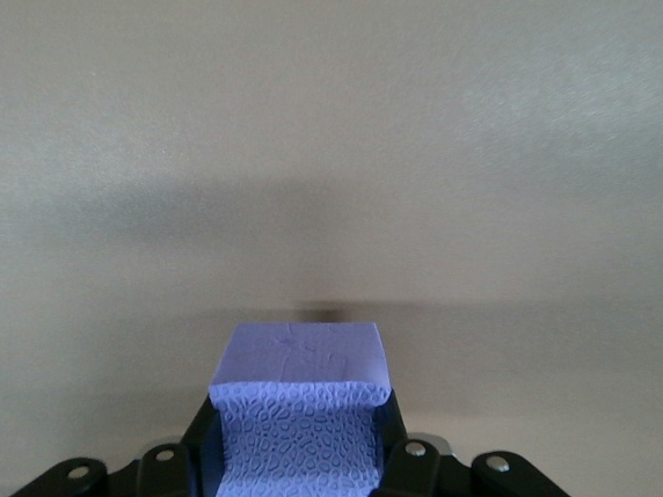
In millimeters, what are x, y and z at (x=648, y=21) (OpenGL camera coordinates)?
(136, 98, -191)

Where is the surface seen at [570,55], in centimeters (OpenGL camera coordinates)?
(10.6, 8.5, -19.6)

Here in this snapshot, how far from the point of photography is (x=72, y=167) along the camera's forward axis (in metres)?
0.226

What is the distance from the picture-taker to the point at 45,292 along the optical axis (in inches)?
9.49

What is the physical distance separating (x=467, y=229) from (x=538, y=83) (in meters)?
0.072

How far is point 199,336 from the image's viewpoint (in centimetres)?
23.8

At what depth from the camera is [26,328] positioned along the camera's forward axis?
0.808 ft

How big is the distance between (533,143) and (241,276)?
0.506 ft

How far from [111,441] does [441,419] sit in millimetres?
186

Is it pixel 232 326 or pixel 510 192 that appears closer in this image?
pixel 510 192

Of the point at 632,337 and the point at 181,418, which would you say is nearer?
the point at 632,337

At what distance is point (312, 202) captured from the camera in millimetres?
219

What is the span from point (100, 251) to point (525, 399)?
0.233 m

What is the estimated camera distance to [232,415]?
141 millimetres

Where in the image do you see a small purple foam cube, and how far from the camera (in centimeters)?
(296, 411), 14.2 centimeters

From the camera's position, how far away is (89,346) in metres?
0.245

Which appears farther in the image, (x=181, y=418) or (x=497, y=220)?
(x=181, y=418)

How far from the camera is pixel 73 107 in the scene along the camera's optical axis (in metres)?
0.220
